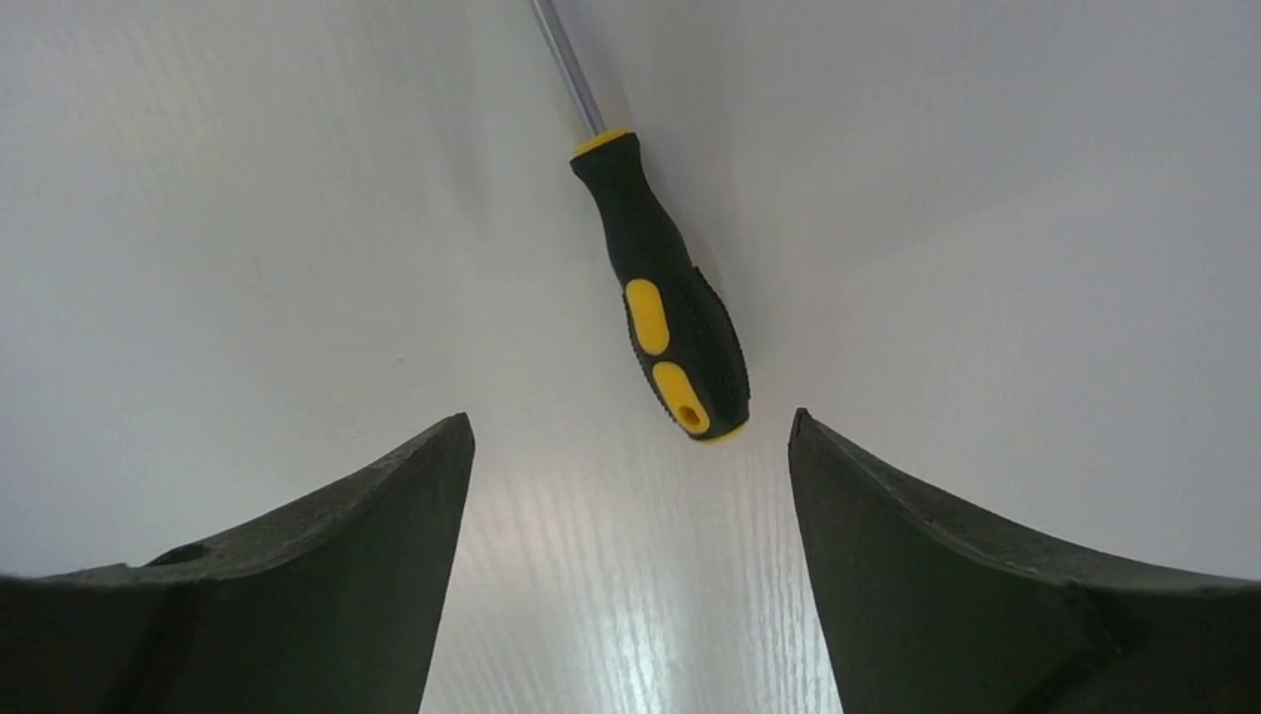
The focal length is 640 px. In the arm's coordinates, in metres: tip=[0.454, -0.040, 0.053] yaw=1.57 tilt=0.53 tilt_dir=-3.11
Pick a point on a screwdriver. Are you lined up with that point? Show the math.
Screwdriver: pixel (684, 341)
Going straight down, the gripper lands at: (632, 367)
Gap right in the picture ≈ 0.014 m
Gap up in the picture ≈ 0.016 m
Picture right, in the arm's axes = (cos(yaw), sin(yaw)) = (cos(1.57), sin(1.57)) = (0.001, 1.000)
Picture up, in the arm's axes = (-sin(yaw), cos(yaw)) = (-1.000, 0.001)
Move = gap right × picture right + gap up × picture up = 0.014 × (0.001, 1.000) + 0.016 × (-1.000, 0.001) = (-0.016, 0.014) m
Goal = tip + move = (0.454, -0.040) + (-0.016, 0.014) = (0.438, -0.026) m
Distance to move = √((-0.016)² + 0.014²) = 0.021 m
Lined up (within 0.02 m)? 0.021 ≥ 0.02, so no
